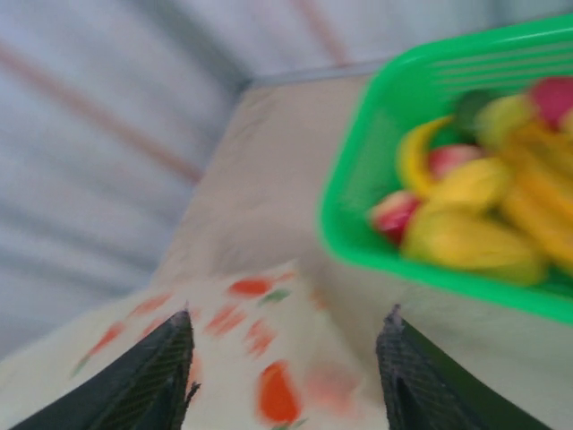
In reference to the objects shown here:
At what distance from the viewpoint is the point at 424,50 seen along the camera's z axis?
396 mm

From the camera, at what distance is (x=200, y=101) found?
2.646 ft

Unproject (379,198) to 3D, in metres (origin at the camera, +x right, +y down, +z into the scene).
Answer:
(0.114, -0.017, 0.424)

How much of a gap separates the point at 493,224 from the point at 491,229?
0.013 metres

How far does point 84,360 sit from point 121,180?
1.569ft

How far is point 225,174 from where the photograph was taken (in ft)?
2.321

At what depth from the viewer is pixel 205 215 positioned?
688 mm

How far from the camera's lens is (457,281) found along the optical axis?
27.5 centimetres

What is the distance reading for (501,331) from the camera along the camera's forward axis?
32.5 cm

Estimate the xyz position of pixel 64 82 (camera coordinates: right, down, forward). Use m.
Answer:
(-0.390, -0.230, 0.619)

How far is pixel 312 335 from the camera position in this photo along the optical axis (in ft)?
1.158

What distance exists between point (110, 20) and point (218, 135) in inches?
12.32

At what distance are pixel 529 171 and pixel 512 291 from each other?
0.120 metres

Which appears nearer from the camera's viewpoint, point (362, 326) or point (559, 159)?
point (559, 159)

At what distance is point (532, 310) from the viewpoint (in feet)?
0.784

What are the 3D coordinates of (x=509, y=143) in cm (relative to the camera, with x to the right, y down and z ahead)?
(19.4, -5.9, 30.1)

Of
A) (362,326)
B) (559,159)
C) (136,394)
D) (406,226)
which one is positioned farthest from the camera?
(362,326)

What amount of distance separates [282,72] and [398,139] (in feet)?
1.323

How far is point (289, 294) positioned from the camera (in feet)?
1.233

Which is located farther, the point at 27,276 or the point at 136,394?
the point at 27,276

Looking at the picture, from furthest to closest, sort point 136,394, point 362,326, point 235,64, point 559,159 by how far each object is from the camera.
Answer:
point 235,64 > point 362,326 > point 559,159 > point 136,394

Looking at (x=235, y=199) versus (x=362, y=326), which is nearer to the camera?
(x=362, y=326)

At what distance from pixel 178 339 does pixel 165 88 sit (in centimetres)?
76.0
